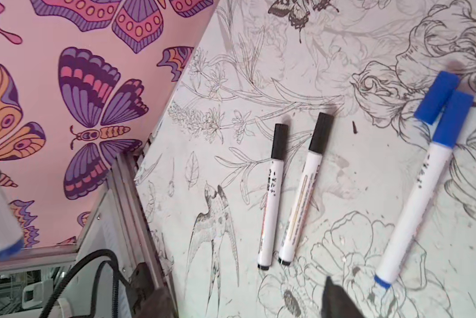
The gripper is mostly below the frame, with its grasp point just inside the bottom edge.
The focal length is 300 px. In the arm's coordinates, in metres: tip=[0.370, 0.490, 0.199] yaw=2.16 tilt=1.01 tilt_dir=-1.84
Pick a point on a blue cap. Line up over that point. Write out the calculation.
Blue cap: pixel (444, 85)
Where the gripper would land: (420, 250)
Error right in the image ≈ 0.032 m
Error up in the image ≈ 0.102 m
Image right, in the arm's axes = (cos(yaw), sin(yaw)) = (cos(2.16), sin(2.16)) = (-0.556, 0.831)
Image up, in the arm's axes = (-sin(yaw), cos(yaw)) = (-0.831, -0.556)
Move = error right × image right + error up × image up = 0.032 × (-0.556, 0.831) + 0.102 × (-0.831, -0.556) = (-0.103, -0.030) m
Target = tip + move = (0.370, 0.490) + (-0.103, -0.030) = (0.267, 0.460) m
Length of the move = √((-0.103)² + (-0.030)²) = 0.107 m
Lined up before moving (within 0.02 m)? 0.107 ≥ 0.02, so no
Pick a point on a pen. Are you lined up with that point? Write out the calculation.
Pen: pixel (279, 137)
Where the gripper would land: (420, 250)
Error right in the image ≈ -0.113 m
Error up in the image ≈ 0.091 m
Image right, in the arm's axes = (cos(yaw), sin(yaw)) = (cos(2.16), sin(2.16)) = (-0.556, 0.831)
Image up, in the arm's axes = (-sin(yaw), cos(yaw)) = (-0.831, -0.556)
Move = error right × image right + error up × image up = -0.113 × (-0.556, 0.831) + 0.091 × (-0.831, -0.556) = (-0.013, -0.144) m
Target = tip + move = (0.370, 0.490) + (-0.013, -0.144) = (0.357, 0.346) m
Length of the move = √((-0.013)² + (-0.144)²) = 0.145 m
Lined up (within 0.02 m)? 0.145 ≥ 0.02, so no
